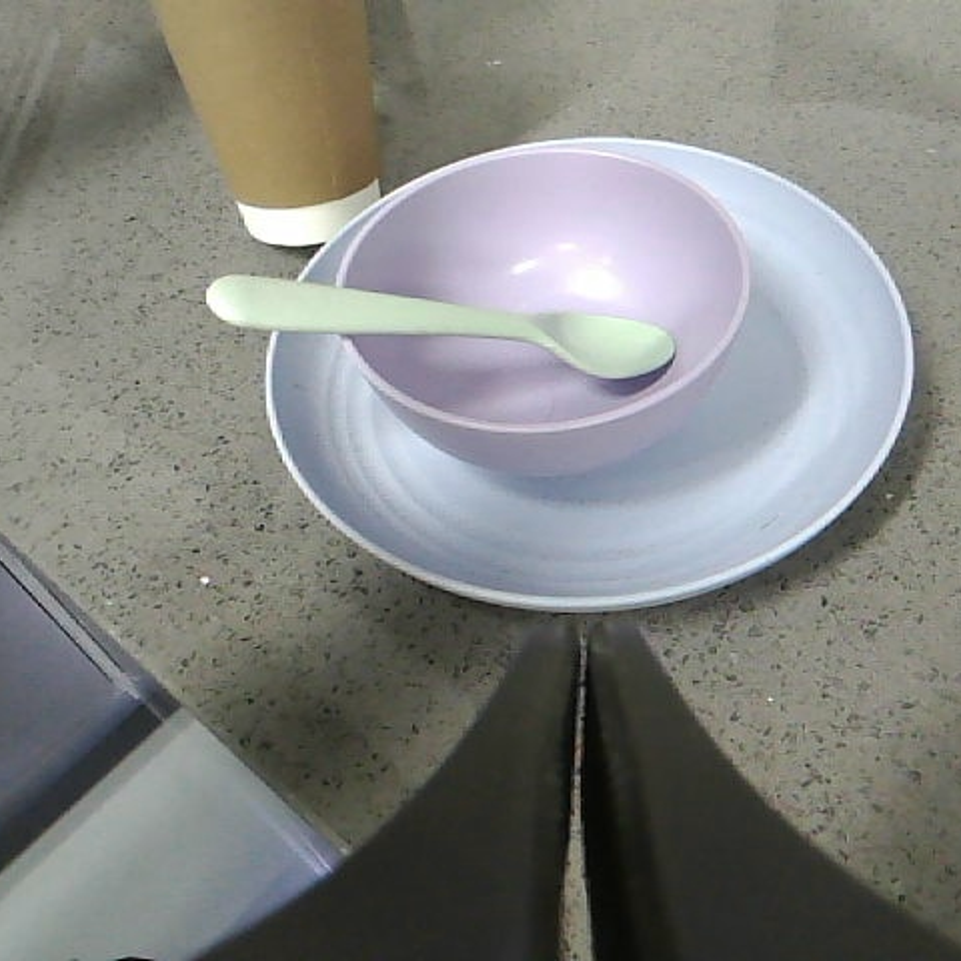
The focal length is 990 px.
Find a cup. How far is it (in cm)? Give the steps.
Pixel: (277, 71)
Opposite edges: (203, 125), (373, 110)
Span in pixels = sqrt((373 - 203)^2 + (125 - 110)^2) = 171 px
True span ≈ 6.6 cm
Distance = focal length * true span / span in pixels = 990 * 6.6 / 171 = 38.2 cm
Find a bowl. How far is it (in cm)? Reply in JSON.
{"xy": [521, 229], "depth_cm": 38.7}
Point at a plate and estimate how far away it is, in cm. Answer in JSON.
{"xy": [793, 431], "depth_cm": 34.9}
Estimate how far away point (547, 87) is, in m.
0.508
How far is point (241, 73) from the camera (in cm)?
34.5
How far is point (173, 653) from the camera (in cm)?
31.5
